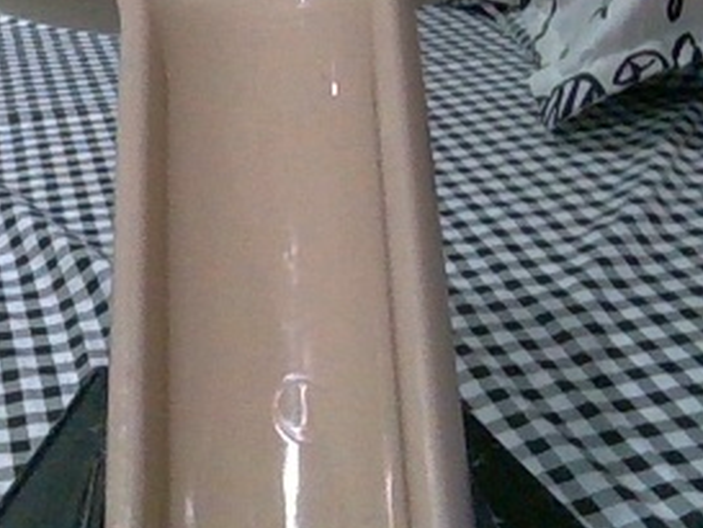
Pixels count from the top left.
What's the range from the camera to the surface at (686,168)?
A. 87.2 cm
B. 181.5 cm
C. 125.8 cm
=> A. 87.2 cm
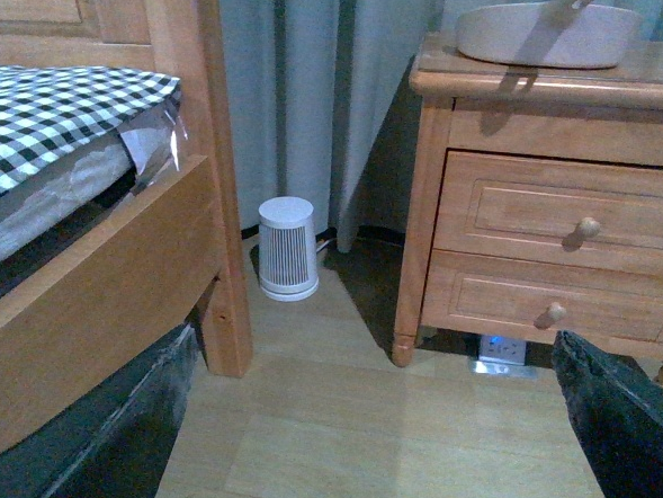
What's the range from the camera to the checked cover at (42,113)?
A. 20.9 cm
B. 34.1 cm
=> B. 34.1 cm
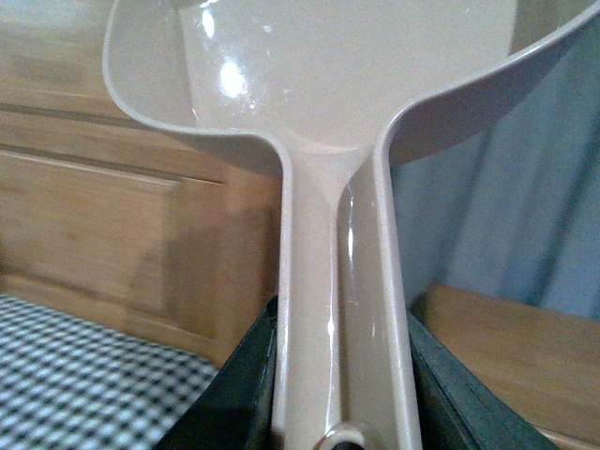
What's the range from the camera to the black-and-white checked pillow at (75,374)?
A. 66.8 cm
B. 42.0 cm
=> B. 42.0 cm
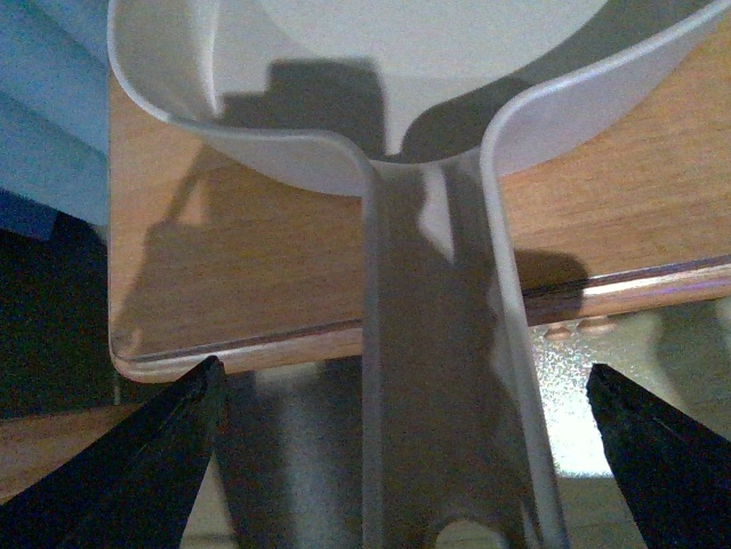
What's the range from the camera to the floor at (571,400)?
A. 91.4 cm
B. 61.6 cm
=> B. 61.6 cm
